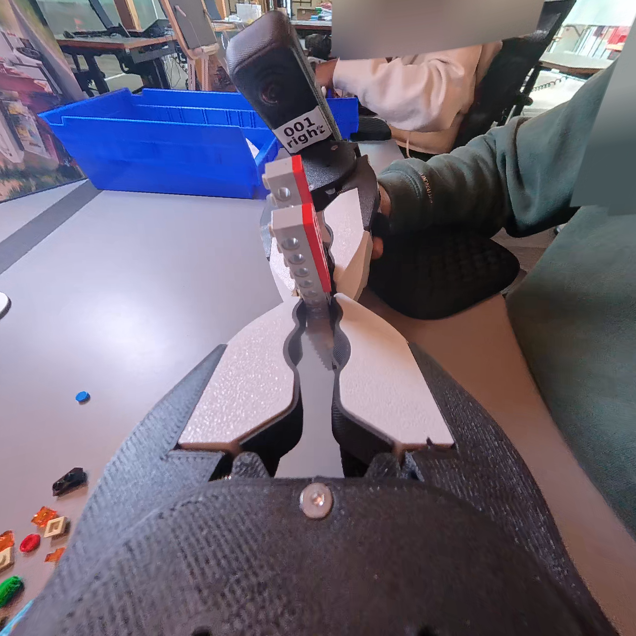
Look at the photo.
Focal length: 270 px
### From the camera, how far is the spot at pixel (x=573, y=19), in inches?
126

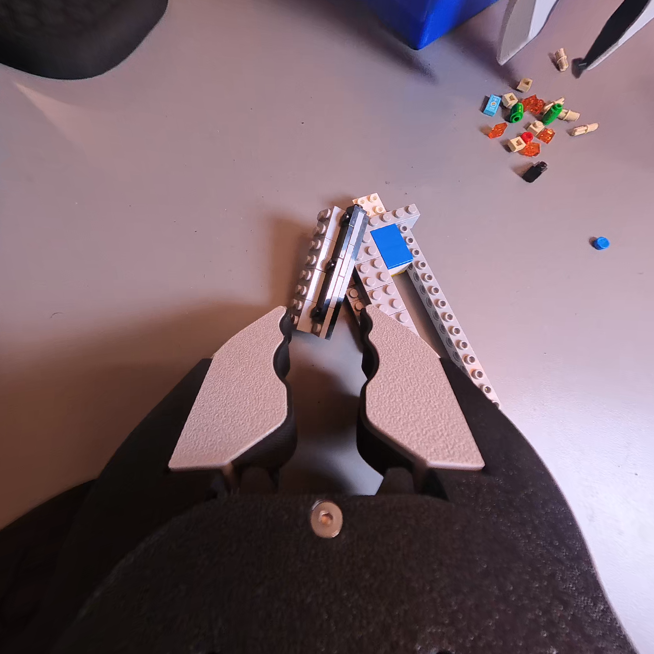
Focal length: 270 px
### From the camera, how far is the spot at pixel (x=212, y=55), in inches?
8

